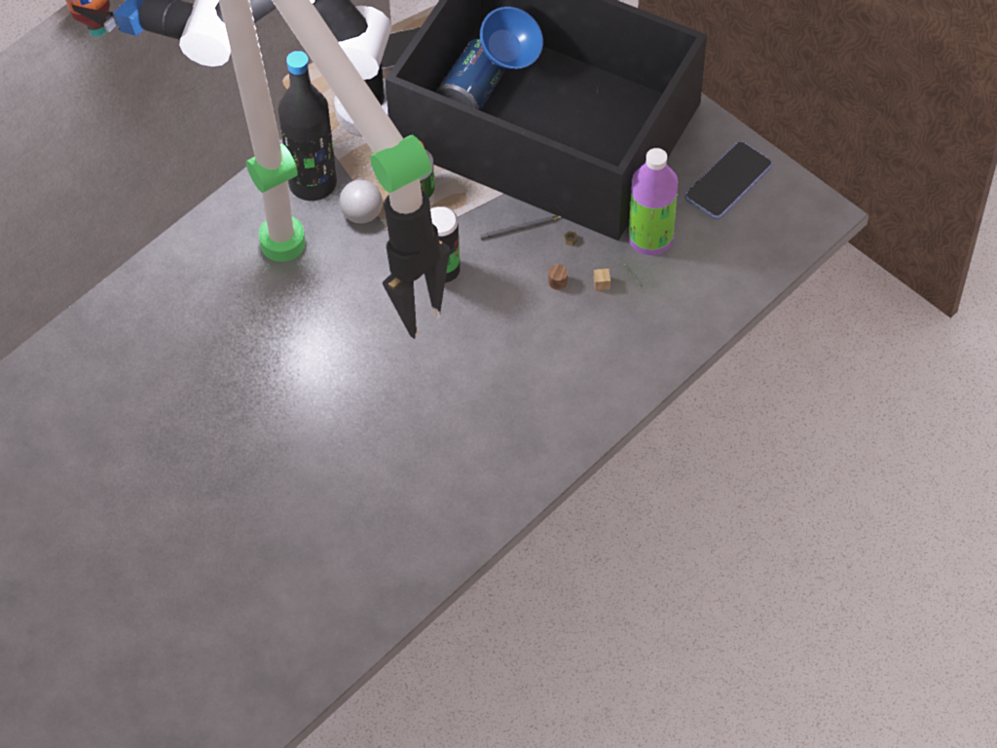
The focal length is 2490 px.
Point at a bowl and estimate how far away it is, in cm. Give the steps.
Location: (511, 38)
Edge pixels: (480, 37), (541, 37)
Size in the image = 541 − 480 = 61 px
True size ≈ 9.7 cm
Depth = focal length × true size / size in the image = 2490 × 9.7 / 61 = 396.0 cm
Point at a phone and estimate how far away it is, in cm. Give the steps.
Location: (728, 180)
Edge pixels: (713, 165), (743, 194)
Size in the image = √((743 − 713)² + (194 − 165)²) = 42 px
True size ≈ 6.8 cm
Depth = focal length × true size / size in the image = 2490 × 6.8 / 42 = 403.1 cm
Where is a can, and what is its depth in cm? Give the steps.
Location: (471, 77)
Edge pixels: (458, 101), (487, 56)
Size in the image = √((487 − 458)² + (101 − 56)²) = 54 px
True size ≈ 8.8 cm
Depth = focal length × true size / size in the image = 2490 × 8.8 / 54 = 405.8 cm
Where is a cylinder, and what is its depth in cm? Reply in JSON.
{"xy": [557, 277], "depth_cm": 377.0}
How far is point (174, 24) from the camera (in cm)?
375.1
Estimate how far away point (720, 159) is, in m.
3.91
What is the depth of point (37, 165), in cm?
409.7
